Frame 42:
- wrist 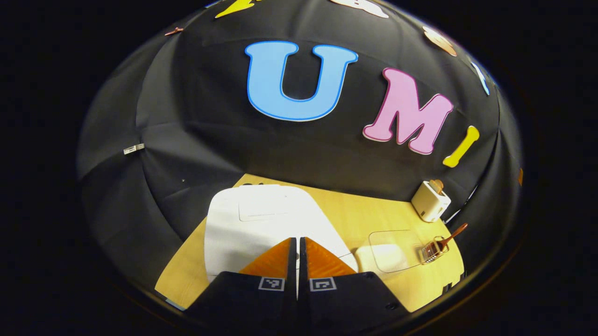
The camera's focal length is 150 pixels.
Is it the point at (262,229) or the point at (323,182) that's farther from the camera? point at (323,182)
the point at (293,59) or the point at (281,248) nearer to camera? point at (281,248)
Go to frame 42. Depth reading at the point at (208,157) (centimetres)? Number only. 59.4
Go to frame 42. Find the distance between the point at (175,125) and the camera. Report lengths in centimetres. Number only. 44.8
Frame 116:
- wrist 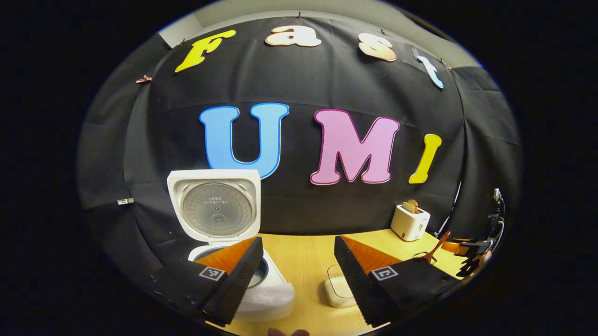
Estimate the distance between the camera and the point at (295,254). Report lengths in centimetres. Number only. 53.9
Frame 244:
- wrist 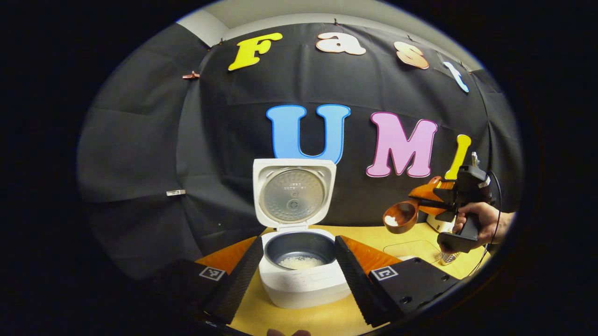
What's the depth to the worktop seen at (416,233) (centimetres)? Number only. 54.6
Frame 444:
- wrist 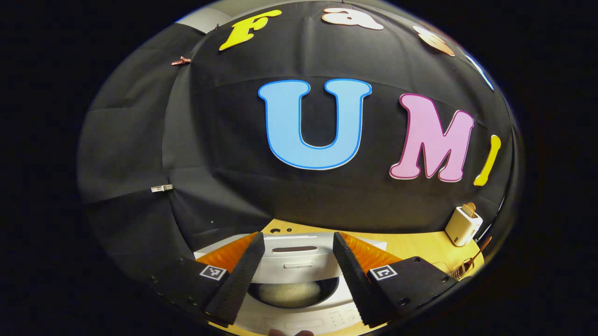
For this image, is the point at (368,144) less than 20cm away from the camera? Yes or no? no
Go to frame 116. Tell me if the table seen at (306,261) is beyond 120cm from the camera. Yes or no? no
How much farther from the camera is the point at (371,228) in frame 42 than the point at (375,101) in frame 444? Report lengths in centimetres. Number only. 16.4
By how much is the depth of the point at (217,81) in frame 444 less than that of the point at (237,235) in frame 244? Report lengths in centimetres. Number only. 33.0
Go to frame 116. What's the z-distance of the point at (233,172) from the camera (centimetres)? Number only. 33.6
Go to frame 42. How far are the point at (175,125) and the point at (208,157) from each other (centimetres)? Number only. 23.4
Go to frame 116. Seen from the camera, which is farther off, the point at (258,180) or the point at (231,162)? point at (231,162)
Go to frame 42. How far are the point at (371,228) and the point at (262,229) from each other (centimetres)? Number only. 46.5
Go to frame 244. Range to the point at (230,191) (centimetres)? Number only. 72.5
